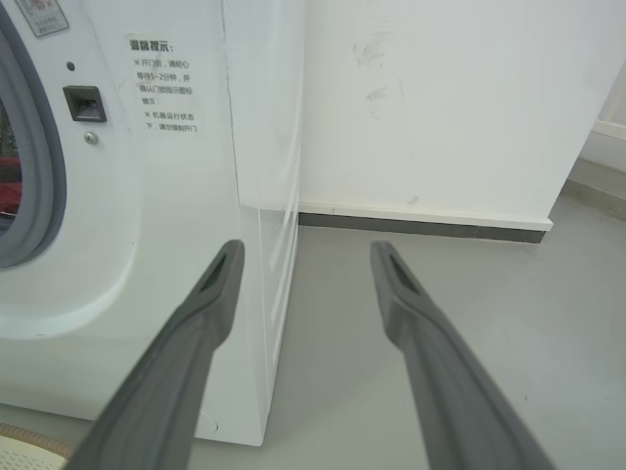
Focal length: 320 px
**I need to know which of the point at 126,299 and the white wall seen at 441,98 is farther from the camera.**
white wall seen at 441,98

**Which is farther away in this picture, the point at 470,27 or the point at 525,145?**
point at 525,145

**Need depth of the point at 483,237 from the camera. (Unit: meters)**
0.929

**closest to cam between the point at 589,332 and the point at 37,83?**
point at 37,83

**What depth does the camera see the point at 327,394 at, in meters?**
0.549

